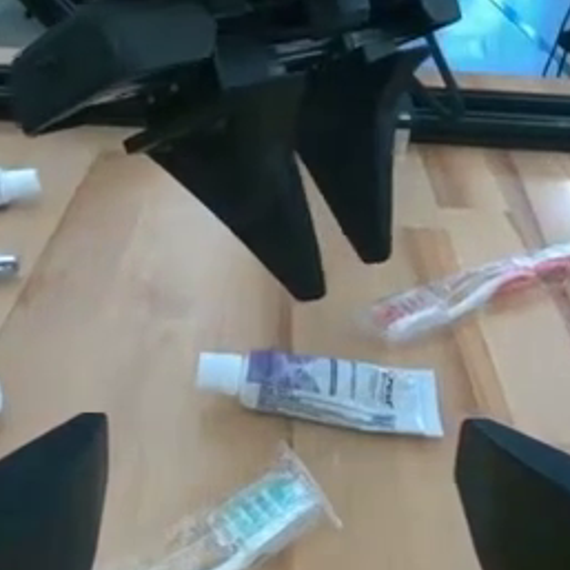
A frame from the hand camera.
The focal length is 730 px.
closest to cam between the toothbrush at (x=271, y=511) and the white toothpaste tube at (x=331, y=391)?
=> the toothbrush
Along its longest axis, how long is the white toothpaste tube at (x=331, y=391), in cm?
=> 9.9 cm
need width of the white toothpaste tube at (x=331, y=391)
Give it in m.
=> 0.026 m
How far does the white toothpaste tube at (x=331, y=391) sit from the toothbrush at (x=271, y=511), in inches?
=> 2.6 in
